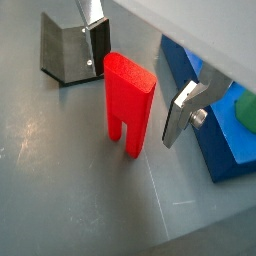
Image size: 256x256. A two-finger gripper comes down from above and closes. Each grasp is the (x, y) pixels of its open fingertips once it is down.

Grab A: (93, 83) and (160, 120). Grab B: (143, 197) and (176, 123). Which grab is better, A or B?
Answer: A

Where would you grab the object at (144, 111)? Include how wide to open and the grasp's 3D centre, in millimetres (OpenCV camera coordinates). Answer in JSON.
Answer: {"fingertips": [[90, 90], [165, 105]], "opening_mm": 82, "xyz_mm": [2, -24, 168]}

